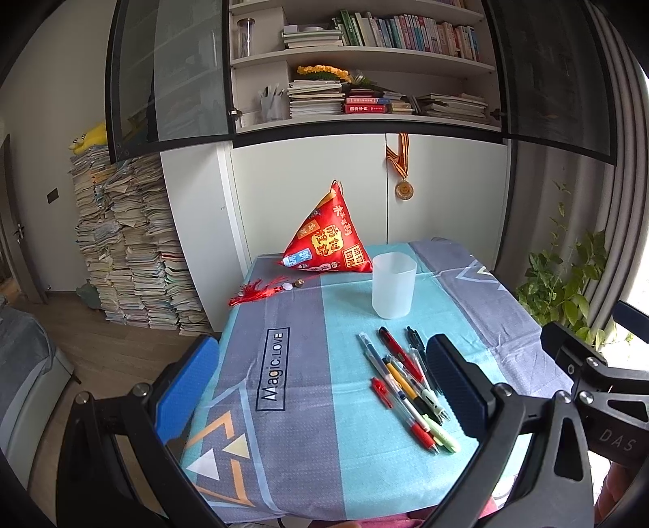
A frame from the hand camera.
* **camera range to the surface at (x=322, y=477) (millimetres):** 195
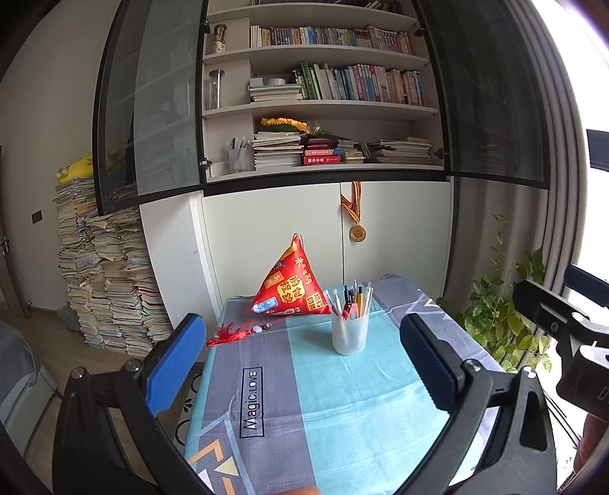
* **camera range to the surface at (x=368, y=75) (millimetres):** 833
